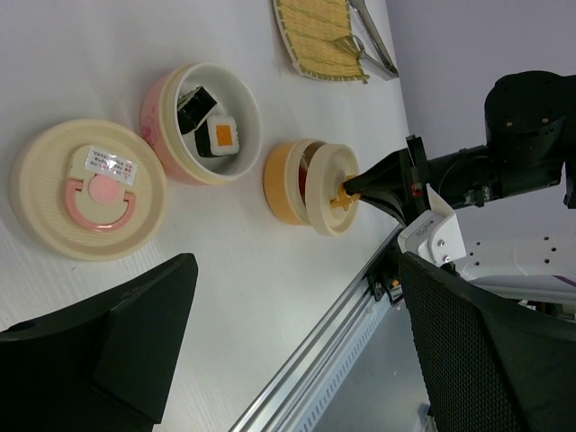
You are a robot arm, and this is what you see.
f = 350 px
> Can you tell me the distance from the gripper's fingers to the bowl at x=184, y=166? Answer in a sentence.
The distance from the fingertips to the bowl at x=184, y=166 is 20.1 centimeters.
> Tell me the sideways offset of the pink handle relative to the end effector. Answer in a sentence.
Measured sideways from the fingers, the position of the pink handle is 16.9 centimeters to the left.
> How far forward, along the gripper's axis, is the pink handle from the tips of the jaws? Answer in a sentence.
The remaining forward travel before the fingers are even with the pink handle is 10.8 centimeters.
